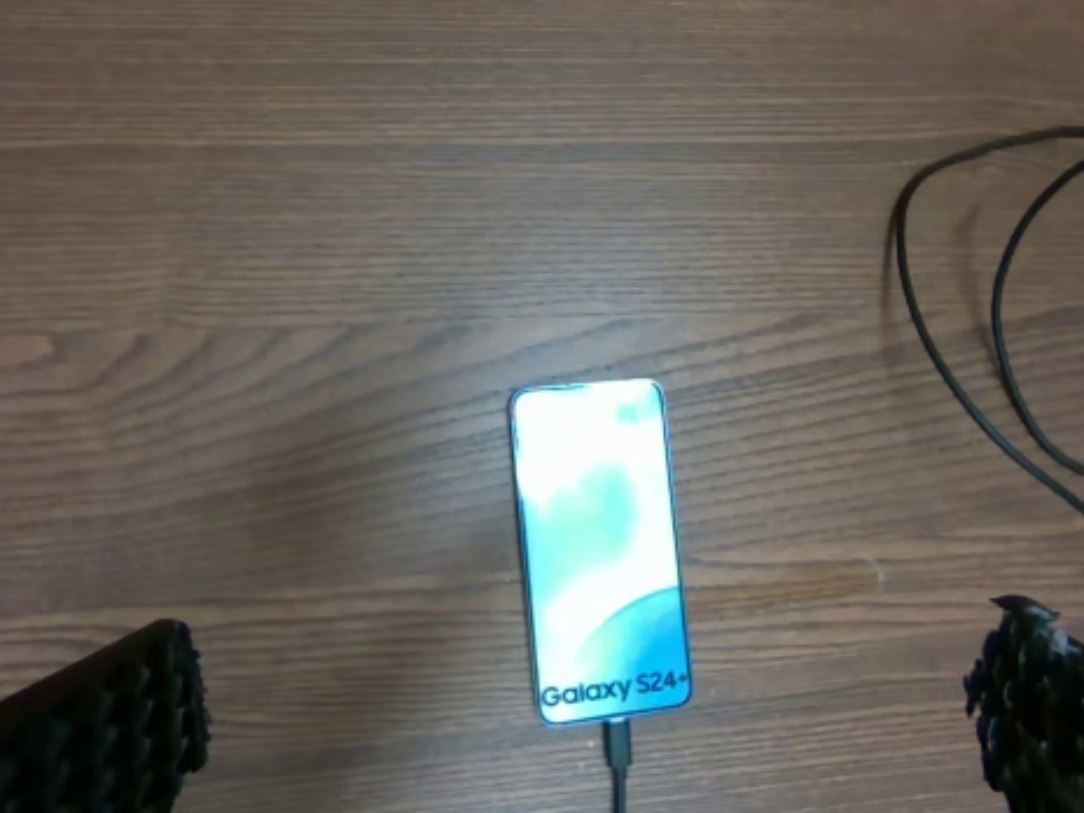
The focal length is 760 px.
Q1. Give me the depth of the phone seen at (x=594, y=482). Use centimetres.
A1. About 36.5 centimetres from the camera.

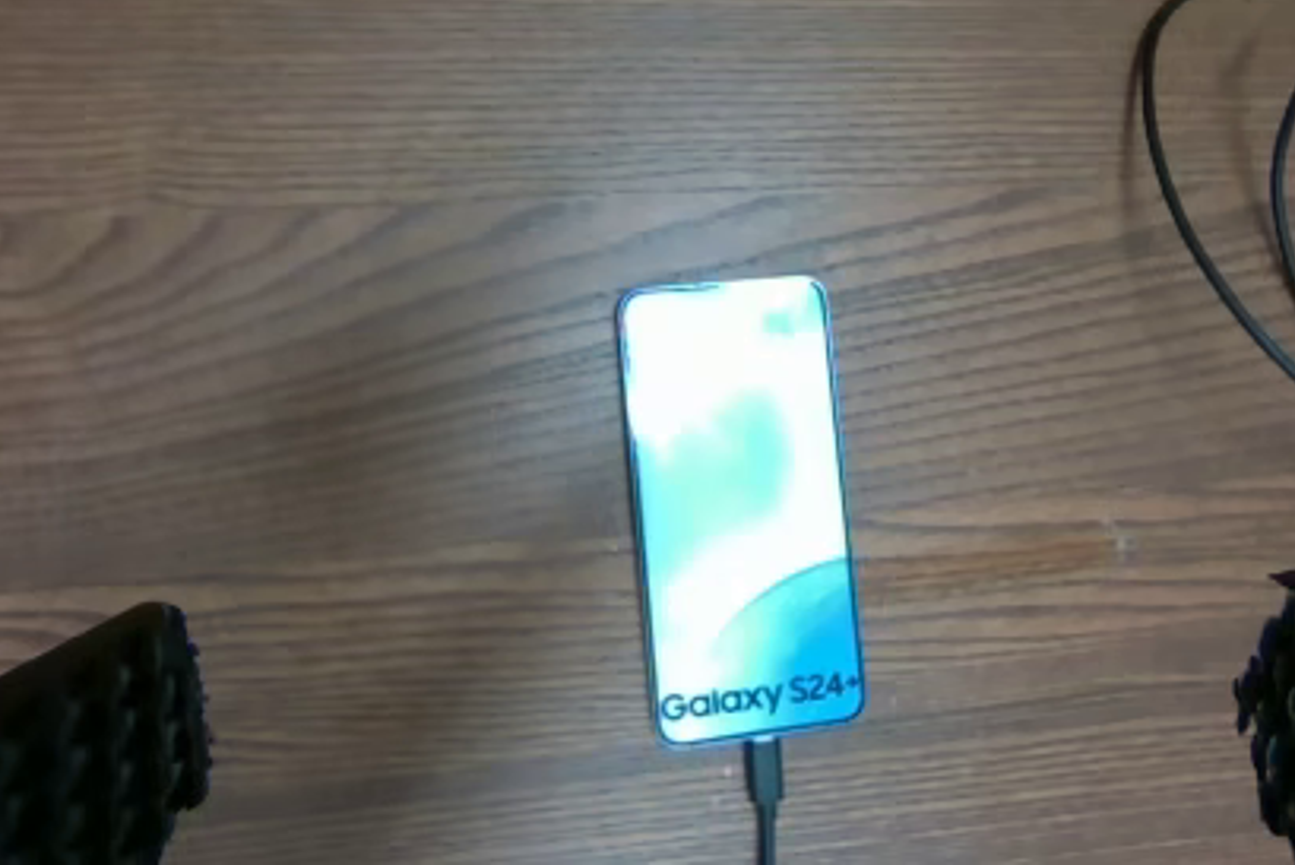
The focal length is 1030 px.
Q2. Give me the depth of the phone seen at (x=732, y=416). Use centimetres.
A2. About 36.5 centimetres from the camera.

